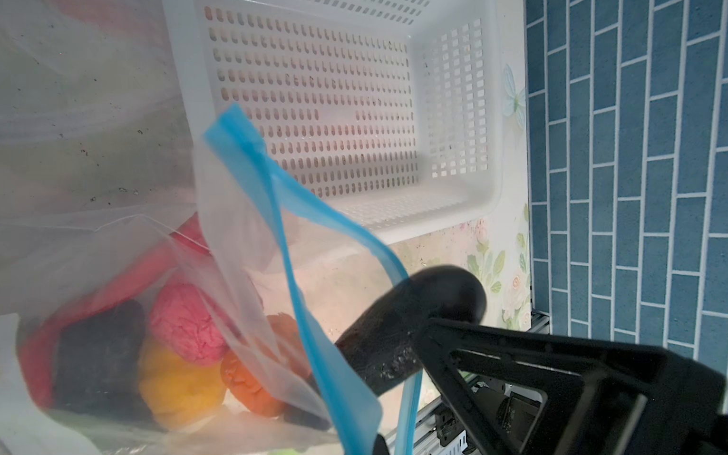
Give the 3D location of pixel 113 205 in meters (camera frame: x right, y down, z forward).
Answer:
(-0.207, -0.016, 0.268)

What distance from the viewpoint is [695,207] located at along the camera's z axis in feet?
1.760

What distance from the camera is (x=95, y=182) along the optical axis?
26.2 centimetres

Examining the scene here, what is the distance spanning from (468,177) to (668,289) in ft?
1.532

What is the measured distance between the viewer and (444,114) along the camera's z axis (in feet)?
1.487

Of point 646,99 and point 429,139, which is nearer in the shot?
point 429,139

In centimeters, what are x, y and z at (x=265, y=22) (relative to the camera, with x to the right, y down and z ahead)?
(-10.0, -19.1, 34.6)

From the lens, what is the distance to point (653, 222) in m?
0.580

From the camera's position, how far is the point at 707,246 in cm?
52.9

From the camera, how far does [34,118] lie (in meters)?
0.243

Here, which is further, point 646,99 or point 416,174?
point 646,99

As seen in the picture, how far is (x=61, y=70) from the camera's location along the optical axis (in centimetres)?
25.3

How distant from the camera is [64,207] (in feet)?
0.819

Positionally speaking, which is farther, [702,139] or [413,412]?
[702,139]

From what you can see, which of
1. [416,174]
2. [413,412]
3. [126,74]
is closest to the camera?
[413,412]

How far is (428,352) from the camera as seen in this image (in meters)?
0.134

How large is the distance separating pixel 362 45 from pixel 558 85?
18.66 inches

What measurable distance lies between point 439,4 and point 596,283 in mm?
591

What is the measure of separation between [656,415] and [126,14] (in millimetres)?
391

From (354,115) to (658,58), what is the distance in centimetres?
53.0

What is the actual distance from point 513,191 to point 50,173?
66.2 centimetres

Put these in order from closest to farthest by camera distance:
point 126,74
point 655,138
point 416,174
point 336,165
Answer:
point 126,74
point 336,165
point 416,174
point 655,138

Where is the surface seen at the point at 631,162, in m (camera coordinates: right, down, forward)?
(0.486, -0.106, 0.595)
